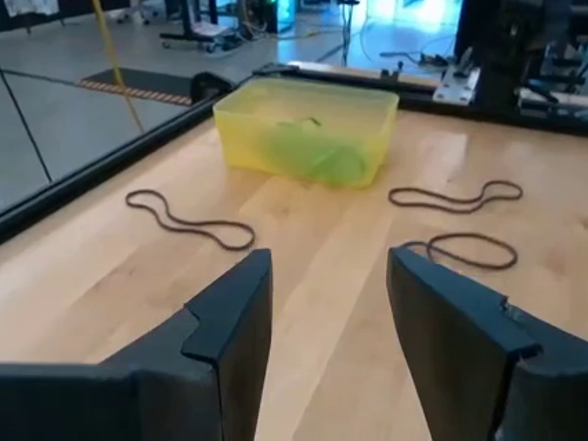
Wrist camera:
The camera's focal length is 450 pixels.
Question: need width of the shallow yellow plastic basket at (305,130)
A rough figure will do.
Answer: Something like 18 cm.

